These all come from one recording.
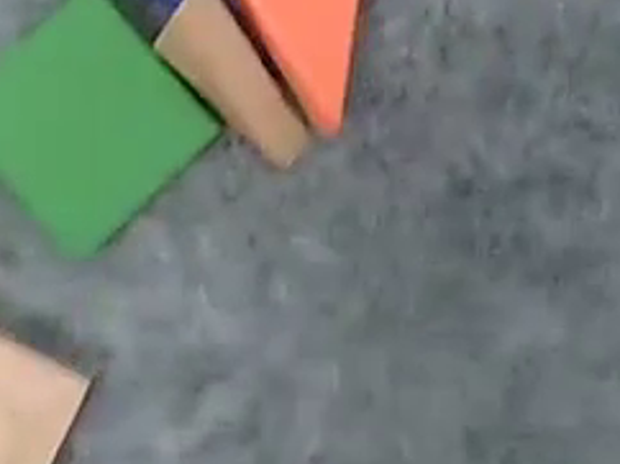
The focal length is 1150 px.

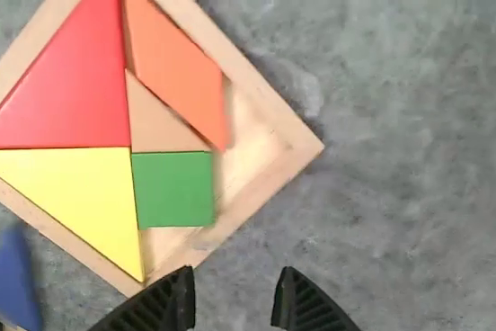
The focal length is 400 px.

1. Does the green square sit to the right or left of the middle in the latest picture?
left
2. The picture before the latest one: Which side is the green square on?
left
